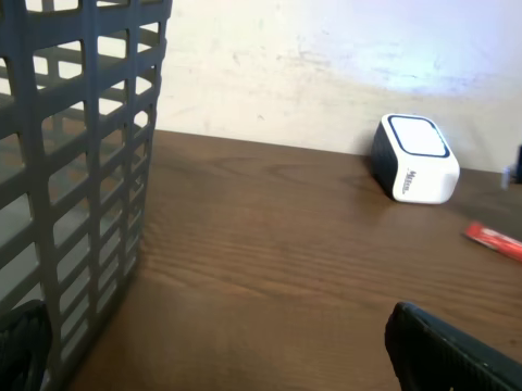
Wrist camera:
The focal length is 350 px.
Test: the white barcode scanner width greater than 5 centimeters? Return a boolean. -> True
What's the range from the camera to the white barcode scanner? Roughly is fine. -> 45 centimeters.
